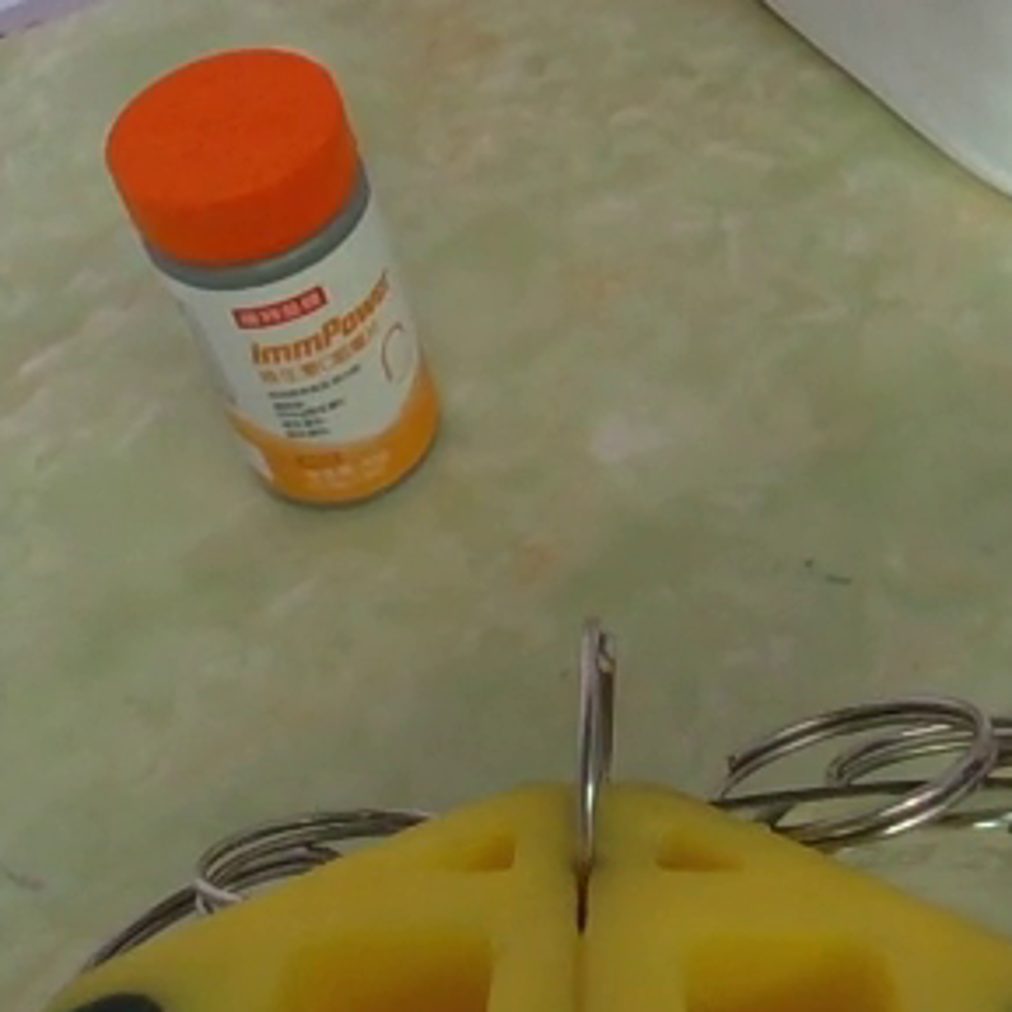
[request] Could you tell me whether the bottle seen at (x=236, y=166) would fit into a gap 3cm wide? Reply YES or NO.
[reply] NO
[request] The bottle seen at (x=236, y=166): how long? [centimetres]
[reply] 11.4cm
